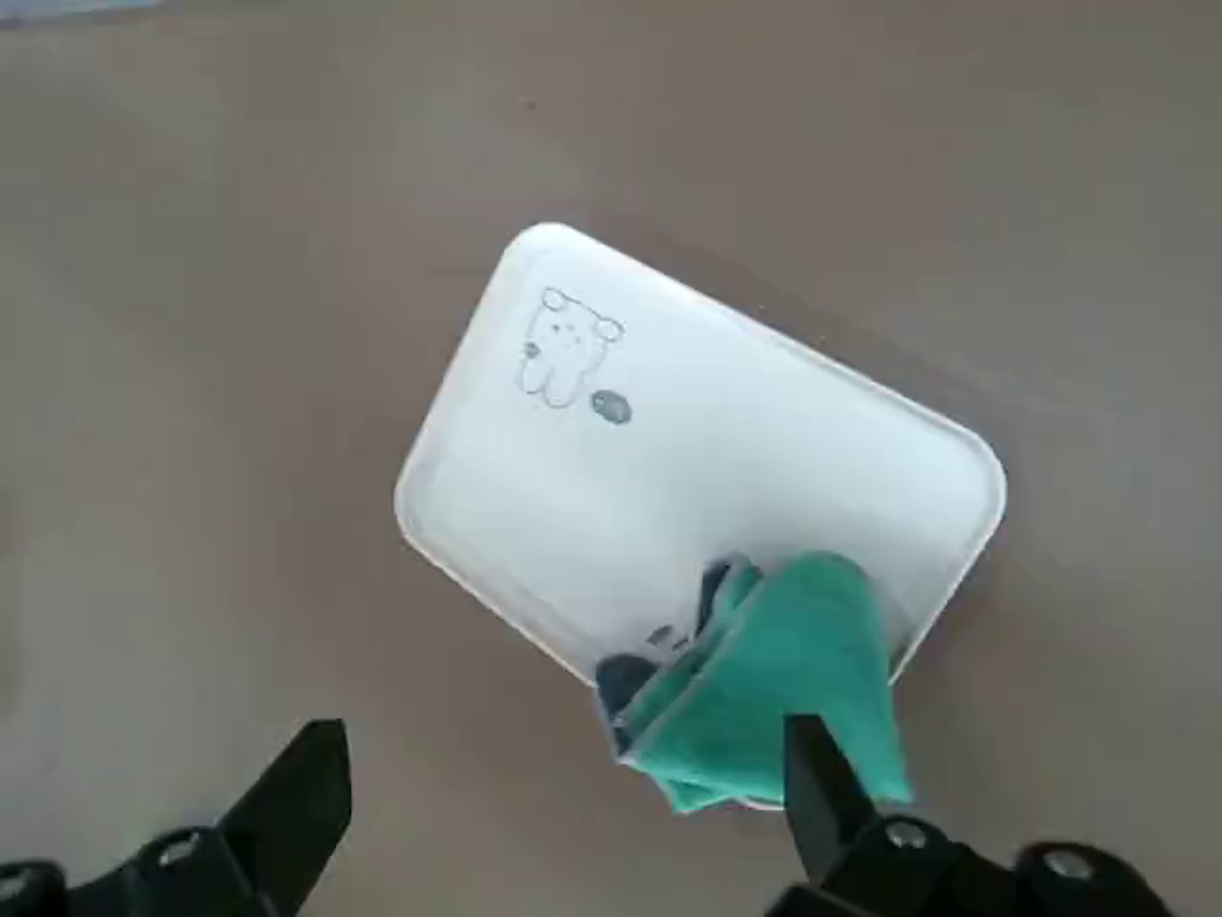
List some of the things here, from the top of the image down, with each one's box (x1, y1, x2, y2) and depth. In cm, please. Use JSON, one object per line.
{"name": "white rectangular tray", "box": [395, 224, 1006, 680], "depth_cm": 42.9}
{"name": "green cloth", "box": [613, 552, 911, 812], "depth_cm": 34.5}

